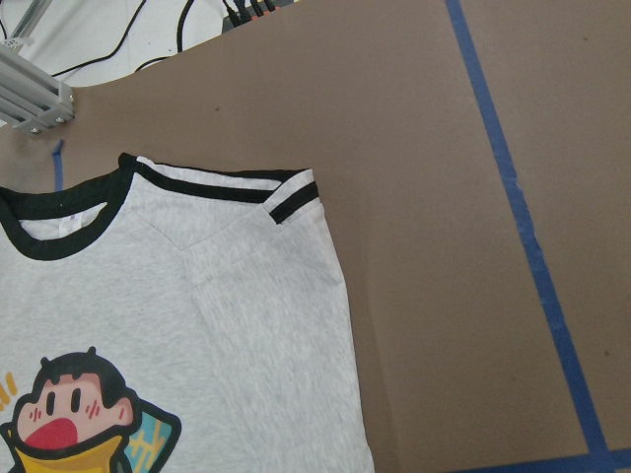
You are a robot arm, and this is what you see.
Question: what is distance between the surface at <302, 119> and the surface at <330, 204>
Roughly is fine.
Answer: ~0.08 metres

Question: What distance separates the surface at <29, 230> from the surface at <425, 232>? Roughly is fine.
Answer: ~0.38 metres

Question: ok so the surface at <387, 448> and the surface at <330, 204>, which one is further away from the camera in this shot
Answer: the surface at <330, 204>

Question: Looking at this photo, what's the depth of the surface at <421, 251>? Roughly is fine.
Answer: ~0.32 metres

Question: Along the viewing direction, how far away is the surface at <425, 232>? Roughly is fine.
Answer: ~0.32 metres

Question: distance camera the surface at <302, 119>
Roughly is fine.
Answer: ~0.38 metres

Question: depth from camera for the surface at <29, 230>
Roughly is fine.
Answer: ~0.45 metres

